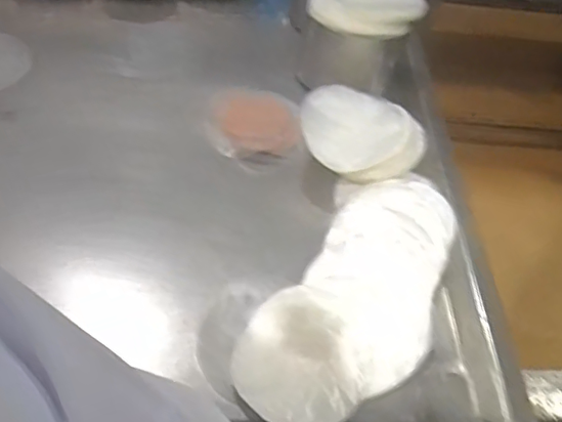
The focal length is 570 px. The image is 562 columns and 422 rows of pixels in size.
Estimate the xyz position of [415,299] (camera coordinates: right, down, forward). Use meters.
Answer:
(0.138, 0.091, 0.591)

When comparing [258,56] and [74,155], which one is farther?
[258,56]

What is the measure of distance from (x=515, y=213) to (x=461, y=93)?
48.2cm

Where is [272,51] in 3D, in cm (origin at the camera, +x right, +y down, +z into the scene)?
(-1.2, -23.7, 85.4)

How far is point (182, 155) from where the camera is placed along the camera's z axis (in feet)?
2.300

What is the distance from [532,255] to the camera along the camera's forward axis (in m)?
1.752

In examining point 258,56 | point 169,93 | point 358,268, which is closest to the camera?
point 358,268

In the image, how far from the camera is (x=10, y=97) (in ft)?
2.391

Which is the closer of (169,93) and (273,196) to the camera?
(273,196)

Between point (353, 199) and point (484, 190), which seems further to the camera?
point (484, 190)

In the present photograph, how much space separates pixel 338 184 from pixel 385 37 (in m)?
0.211

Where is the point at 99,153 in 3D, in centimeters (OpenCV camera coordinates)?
(-22.3, -7.1, 69.3)

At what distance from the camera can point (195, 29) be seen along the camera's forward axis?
860 mm

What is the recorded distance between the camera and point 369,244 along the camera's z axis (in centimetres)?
60.3

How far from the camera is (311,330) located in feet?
1.837

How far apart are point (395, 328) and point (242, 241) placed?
19.1 cm

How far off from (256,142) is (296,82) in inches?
6.14

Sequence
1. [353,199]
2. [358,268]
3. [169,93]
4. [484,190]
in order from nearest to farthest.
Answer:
[358,268]
[353,199]
[169,93]
[484,190]

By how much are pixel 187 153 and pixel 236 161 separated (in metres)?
0.062

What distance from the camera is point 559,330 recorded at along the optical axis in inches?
62.13

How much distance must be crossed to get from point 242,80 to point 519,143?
1.513 m

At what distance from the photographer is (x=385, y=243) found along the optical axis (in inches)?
23.83

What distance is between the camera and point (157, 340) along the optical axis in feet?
1.790
